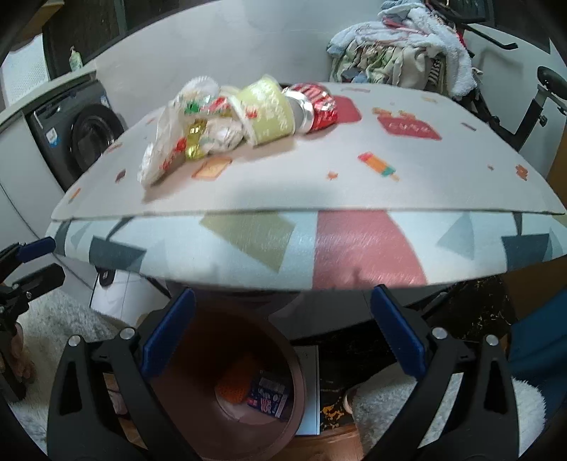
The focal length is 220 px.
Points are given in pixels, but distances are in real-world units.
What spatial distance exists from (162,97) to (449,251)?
143.4 cm

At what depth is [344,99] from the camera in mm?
373

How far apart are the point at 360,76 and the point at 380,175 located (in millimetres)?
846

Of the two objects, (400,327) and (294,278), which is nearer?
(400,327)

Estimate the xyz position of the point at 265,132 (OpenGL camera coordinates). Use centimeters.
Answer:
(-2.1, 10.7, -23.1)

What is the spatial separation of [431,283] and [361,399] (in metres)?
0.316

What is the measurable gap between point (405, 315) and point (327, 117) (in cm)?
25.7

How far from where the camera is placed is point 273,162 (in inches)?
9.16

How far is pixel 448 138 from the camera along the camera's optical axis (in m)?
0.242

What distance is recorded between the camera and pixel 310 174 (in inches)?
8.17

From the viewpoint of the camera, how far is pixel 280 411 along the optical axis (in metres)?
0.332

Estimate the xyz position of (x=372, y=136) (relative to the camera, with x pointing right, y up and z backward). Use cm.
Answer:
(11.6, 11.8, -25.1)

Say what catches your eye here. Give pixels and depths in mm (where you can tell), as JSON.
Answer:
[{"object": "blue carton", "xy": [268, 394], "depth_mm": 348}, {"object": "crumpled white bag", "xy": [160, 156], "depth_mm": 203}, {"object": "pale yellow yogurt cup", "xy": [269, 112], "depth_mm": 214}, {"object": "washing machine", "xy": [82, 131]}, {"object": "red can", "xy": [315, 106], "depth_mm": 252}, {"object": "brown bin", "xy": [294, 387], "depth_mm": 211}]

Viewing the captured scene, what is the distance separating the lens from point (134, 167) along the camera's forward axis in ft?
0.981

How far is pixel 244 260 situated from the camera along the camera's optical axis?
0.161 metres

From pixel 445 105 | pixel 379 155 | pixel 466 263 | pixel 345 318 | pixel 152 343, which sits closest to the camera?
pixel 152 343

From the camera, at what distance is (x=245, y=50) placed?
88.4cm

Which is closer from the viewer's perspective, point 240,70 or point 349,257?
point 349,257
